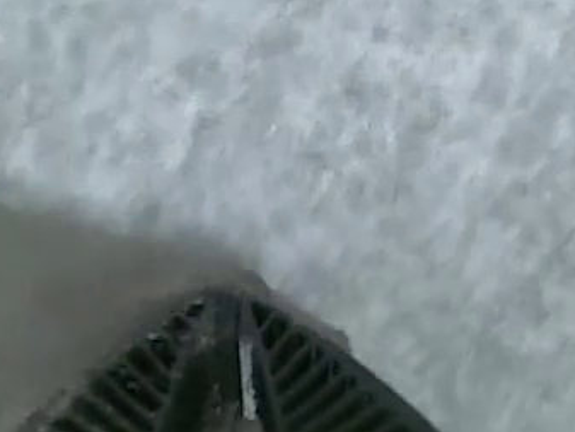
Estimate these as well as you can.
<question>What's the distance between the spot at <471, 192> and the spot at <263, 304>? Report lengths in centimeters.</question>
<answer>4.1 centimeters</answer>
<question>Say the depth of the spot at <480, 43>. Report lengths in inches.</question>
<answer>5.1 inches</answer>
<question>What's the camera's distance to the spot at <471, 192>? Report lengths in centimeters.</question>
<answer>13.3 centimeters</answer>
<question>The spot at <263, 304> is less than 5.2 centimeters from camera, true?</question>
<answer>nope</answer>
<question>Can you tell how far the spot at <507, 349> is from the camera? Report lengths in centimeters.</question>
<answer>14.0 centimeters</answer>
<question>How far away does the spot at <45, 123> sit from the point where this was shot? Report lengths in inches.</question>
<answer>4.7 inches</answer>
